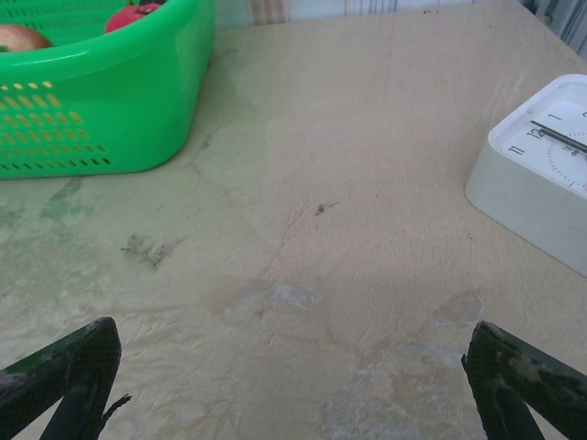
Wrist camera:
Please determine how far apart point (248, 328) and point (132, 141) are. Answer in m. 0.129 meters
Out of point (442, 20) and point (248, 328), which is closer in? point (248, 328)
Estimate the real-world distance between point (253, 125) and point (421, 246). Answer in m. 0.147 meters
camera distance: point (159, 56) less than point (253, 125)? yep
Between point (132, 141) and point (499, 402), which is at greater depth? point (132, 141)
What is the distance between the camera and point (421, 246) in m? 0.187 meters
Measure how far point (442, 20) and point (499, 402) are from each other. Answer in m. 0.373 meters
